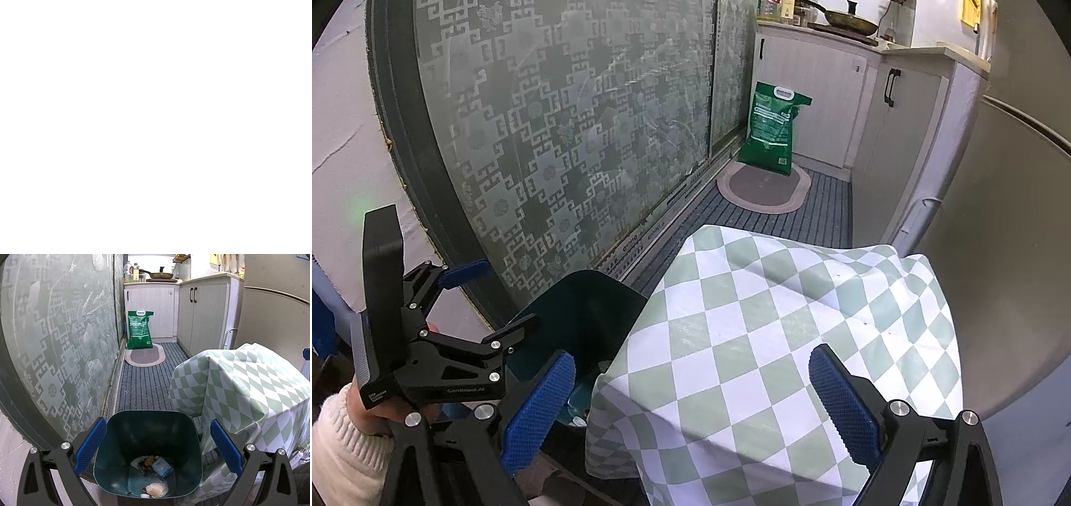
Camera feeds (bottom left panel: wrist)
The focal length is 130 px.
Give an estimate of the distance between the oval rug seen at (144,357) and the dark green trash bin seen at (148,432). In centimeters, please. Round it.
around 91 cm

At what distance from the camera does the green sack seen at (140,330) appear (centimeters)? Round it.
around 128 cm

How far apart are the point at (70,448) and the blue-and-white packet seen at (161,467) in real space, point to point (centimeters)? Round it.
around 45 cm

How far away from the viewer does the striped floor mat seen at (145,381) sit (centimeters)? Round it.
around 91 cm

